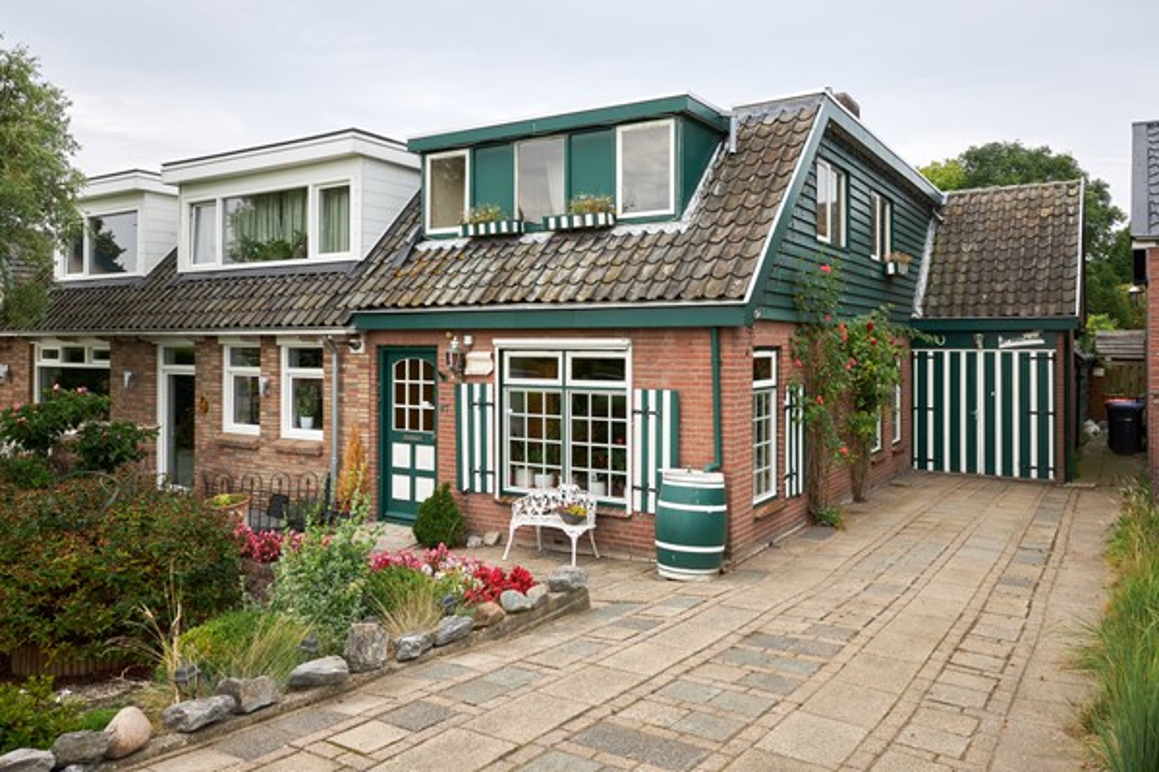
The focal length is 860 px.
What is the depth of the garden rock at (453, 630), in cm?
628.1
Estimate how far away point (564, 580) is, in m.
7.395
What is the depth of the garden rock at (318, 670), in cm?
532.4
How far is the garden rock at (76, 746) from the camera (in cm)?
418.4
